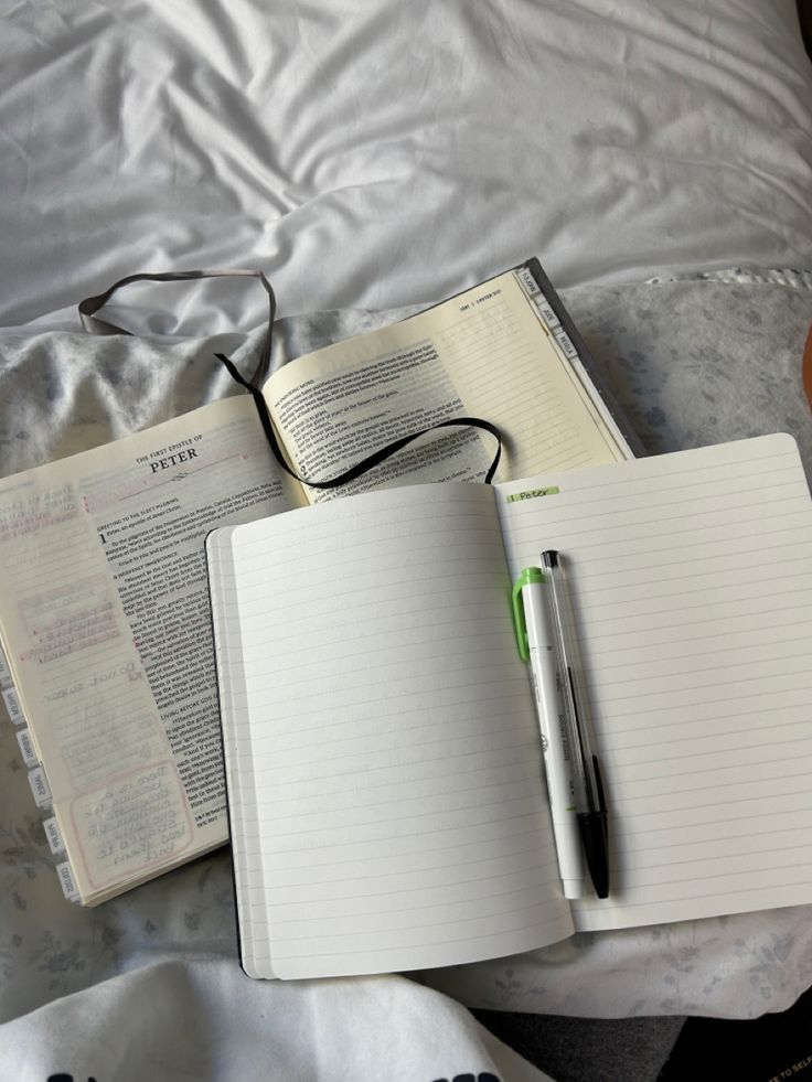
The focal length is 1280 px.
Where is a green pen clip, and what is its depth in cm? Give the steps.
Location: (520, 608)
Edge pixels: (522, 660), (527, 567)
Span in pixels = sqrt((527 - 522)^2 + (660 - 567)^2) = 93 px
Actual span ≈ 4.0 cm
Distance from the camera = focal length * actual span / span in pixels = 1280 * 4.0 / 93 = 55.1 cm
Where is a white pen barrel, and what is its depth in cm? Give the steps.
Location: (553, 739)
Edge pixels: (533, 582), (575, 896)
Span in pixels = sqrt((575 - 533)^2 + (896 - 582)^2) = 317 px
Actual span ≈ 13.1 cm
Distance from the camera = focal length * actual span / span in pixels = 1280 * 13.1 / 317 = 52.9 cm
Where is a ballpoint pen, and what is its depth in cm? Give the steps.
Location: (578, 728)
Edge pixels: (552, 549), (605, 897)
Span in pixels = sqrt((605 - 552)^2 + (897 - 549)^2) = 352 px
Actual span ≈ 14.7 cm
Distance from the camera = focal length * actual span / span in pixels = 1280 * 14.7 / 352 = 53.5 cm
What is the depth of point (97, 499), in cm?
61.3
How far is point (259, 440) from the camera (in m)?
0.633
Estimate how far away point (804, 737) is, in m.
0.533
